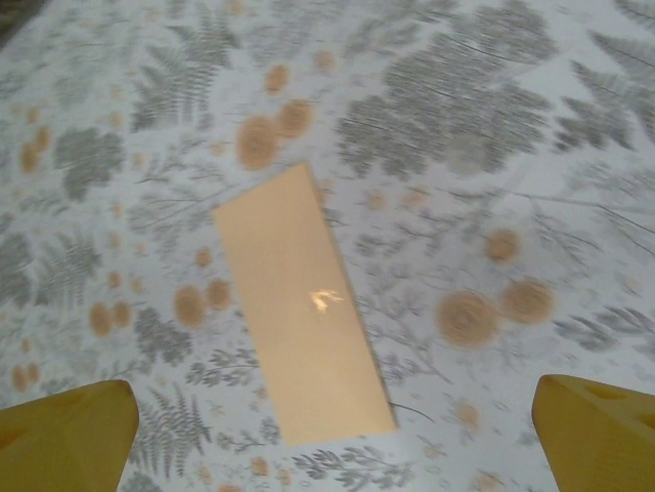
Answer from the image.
fingertips to the envelope seen at (325, 390), forward component along the tool axis only? Round it.
18 cm.
